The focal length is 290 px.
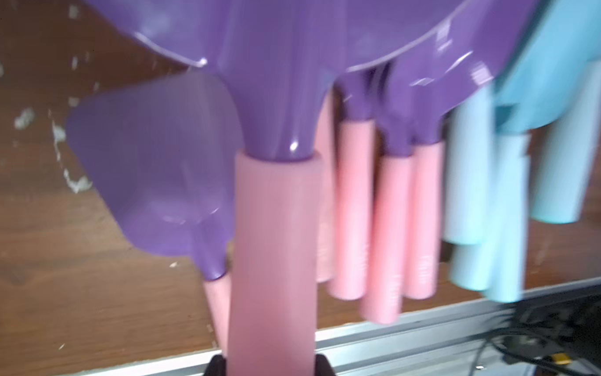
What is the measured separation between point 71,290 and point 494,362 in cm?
40.9

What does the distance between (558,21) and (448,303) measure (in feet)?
0.701

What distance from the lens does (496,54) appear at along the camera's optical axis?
6.71 inches

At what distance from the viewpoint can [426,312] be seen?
282 millimetres

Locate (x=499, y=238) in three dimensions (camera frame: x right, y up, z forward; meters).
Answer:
(0.136, -0.033, 0.226)

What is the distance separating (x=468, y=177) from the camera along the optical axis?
193mm

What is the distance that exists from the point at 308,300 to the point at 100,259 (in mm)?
136

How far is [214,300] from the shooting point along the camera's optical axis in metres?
0.170

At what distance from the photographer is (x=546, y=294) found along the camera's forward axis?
35.6 centimetres

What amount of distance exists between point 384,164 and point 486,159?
63mm

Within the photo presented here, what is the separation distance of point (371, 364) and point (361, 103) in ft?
0.732

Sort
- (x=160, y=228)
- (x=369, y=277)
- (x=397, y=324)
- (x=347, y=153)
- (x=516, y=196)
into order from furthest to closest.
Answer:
(x=397, y=324) → (x=516, y=196) → (x=369, y=277) → (x=347, y=153) → (x=160, y=228)

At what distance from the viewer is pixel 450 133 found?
0.192 meters

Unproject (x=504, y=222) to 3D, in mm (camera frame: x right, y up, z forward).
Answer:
(136, -22, 221)

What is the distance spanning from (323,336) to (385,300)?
68 mm

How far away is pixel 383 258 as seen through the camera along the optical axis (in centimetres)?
19.2

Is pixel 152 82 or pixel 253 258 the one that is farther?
pixel 152 82

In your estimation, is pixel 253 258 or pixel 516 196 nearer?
pixel 253 258

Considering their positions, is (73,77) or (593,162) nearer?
(73,77)

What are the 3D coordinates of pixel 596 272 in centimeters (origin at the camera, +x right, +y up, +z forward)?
(32.6, -8.7, 37.6)

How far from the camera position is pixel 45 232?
13.4cm

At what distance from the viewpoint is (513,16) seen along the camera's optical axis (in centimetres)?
16.3

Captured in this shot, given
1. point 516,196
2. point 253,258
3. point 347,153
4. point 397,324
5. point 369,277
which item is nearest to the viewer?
point 253,258
